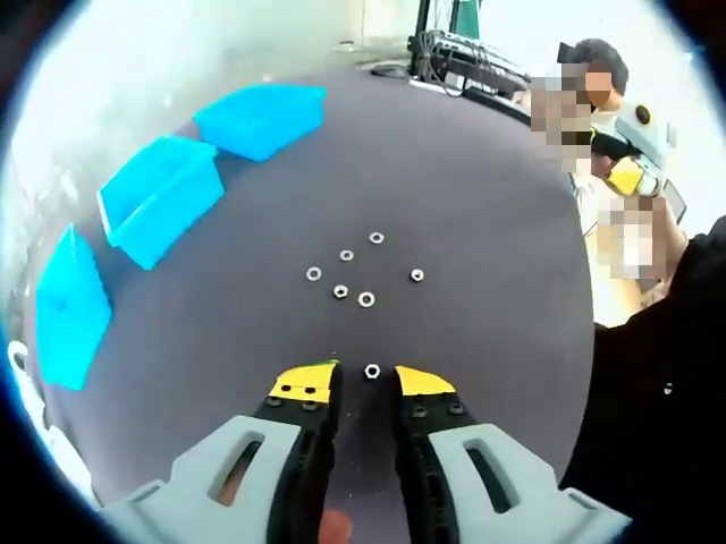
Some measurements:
What is the depth value of point [393, 315], in inches? Tell me briefly. That's 5.6 in.
Is the separation between point [224, 431] and the camera under 0.9 in? (yes/no) No.
Quick check: how far is point [572, 285] from point [177, 370], in inches? Tell me briefly. That's roughly 12.6 in.
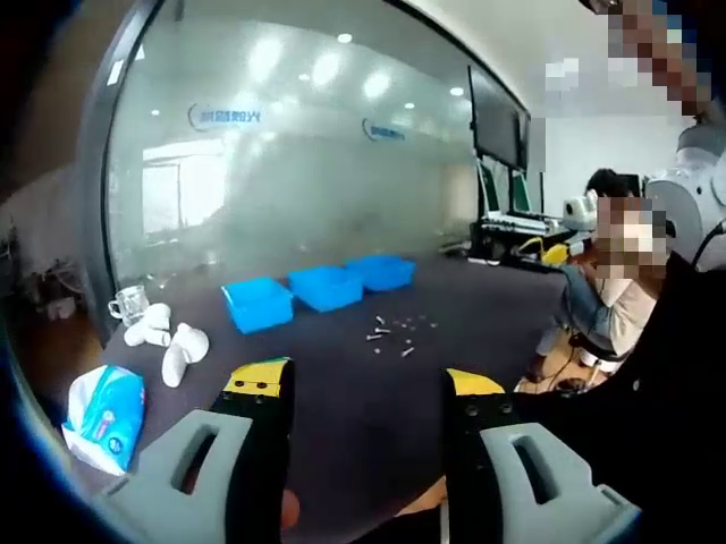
What is the depth value of point [331, 195], in inches? Tell me briefly. That's 32.5 in.
Is the separation between point [256, 346] and the camera under 26 in? (yes/no) Yes.
Quick check: how far is point [415, 76] from point [231, 326], in inches? Tell me briefly. That's roughly 52.5 in.
